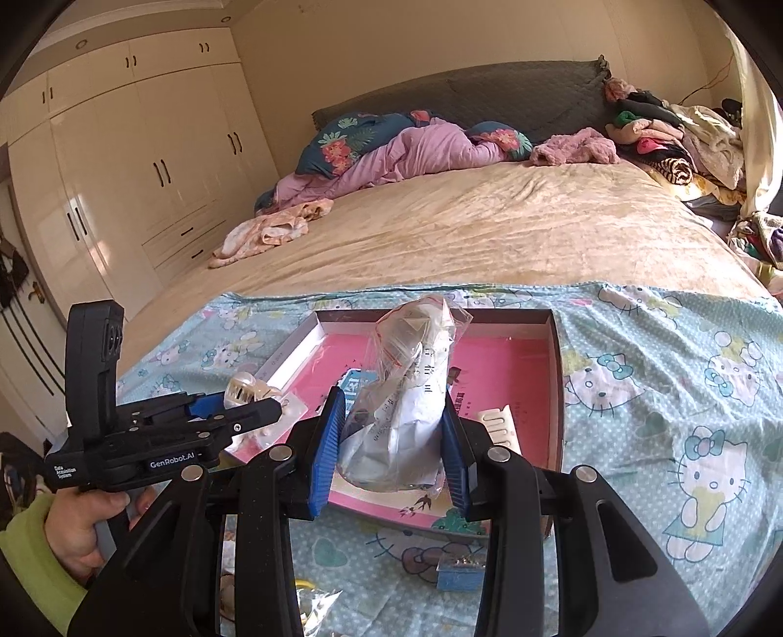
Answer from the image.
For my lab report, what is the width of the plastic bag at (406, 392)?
approximately 0.030 m

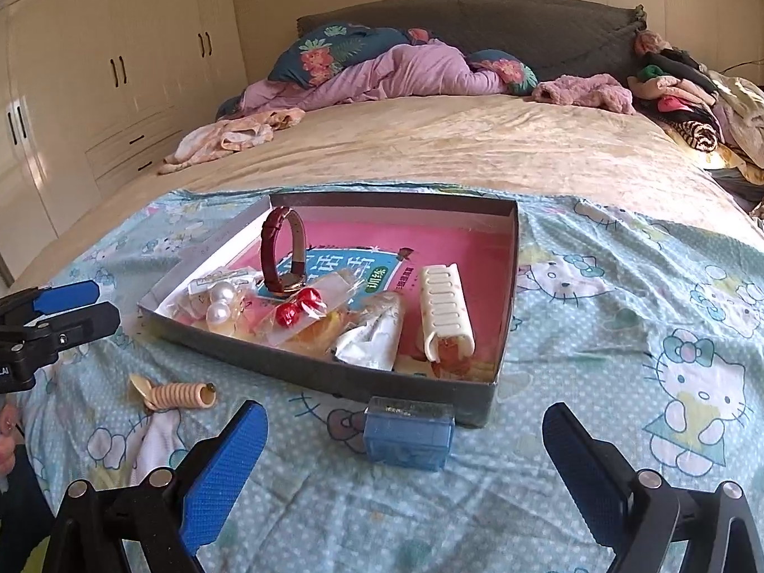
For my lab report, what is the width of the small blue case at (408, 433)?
approximately 0.042 m

